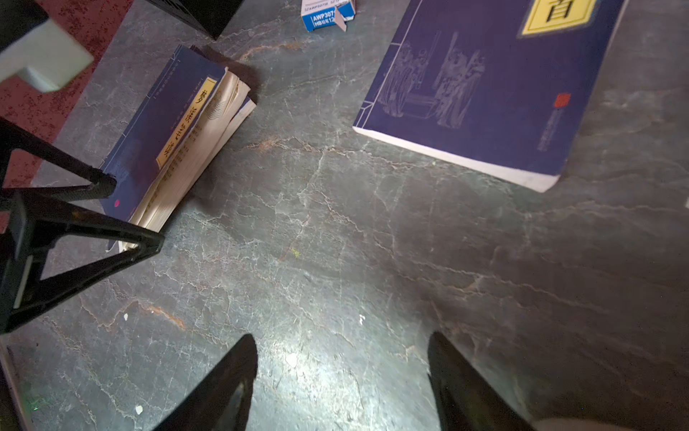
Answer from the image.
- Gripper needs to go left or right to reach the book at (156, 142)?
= left
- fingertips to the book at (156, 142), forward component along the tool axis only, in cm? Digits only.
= 18.8
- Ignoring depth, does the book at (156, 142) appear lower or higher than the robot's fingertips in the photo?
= higher
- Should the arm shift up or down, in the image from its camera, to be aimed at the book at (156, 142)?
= up
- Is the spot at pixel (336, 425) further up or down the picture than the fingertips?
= down
